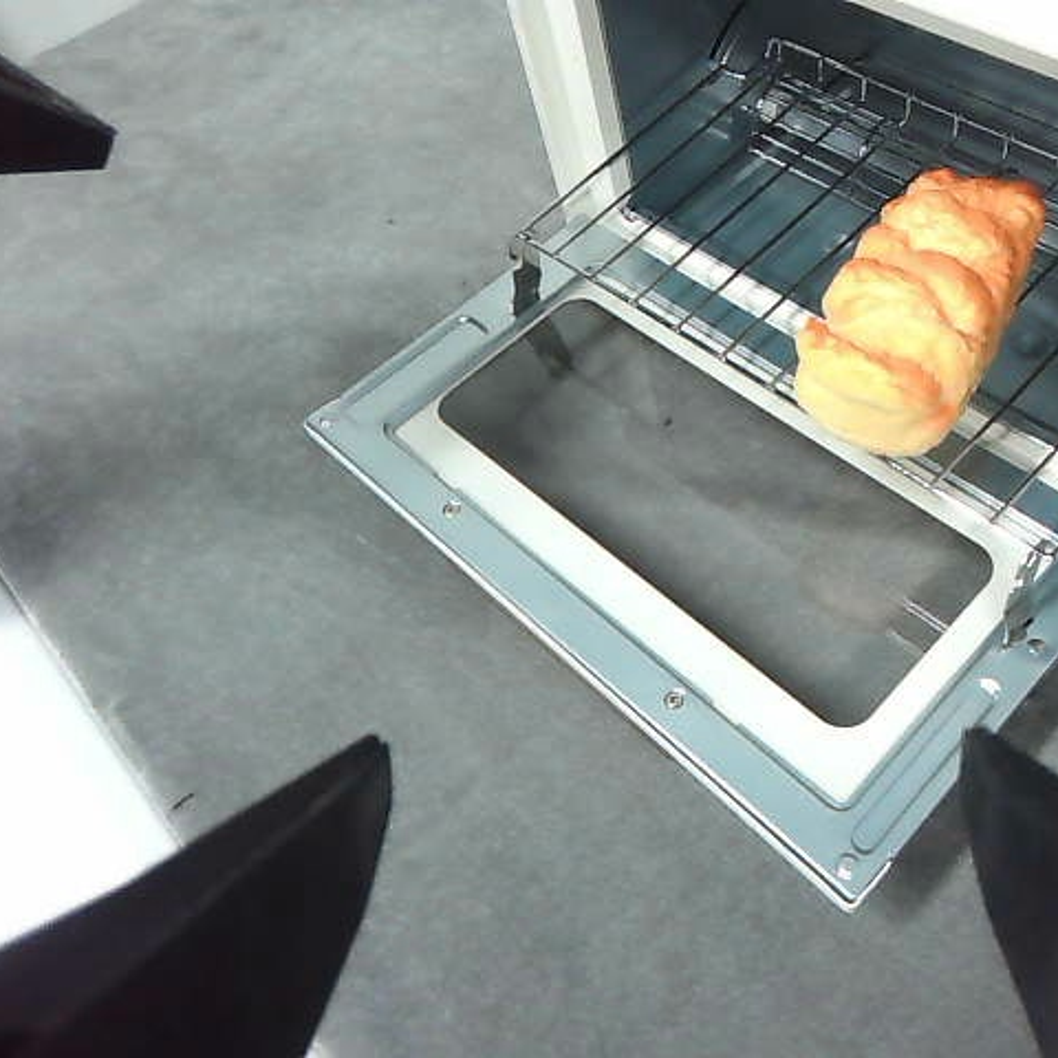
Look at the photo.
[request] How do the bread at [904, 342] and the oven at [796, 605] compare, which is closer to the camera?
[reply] bread
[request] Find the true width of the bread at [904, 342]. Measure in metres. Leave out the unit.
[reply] 0.054
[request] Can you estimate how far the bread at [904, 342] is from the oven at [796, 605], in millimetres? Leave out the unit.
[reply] 128
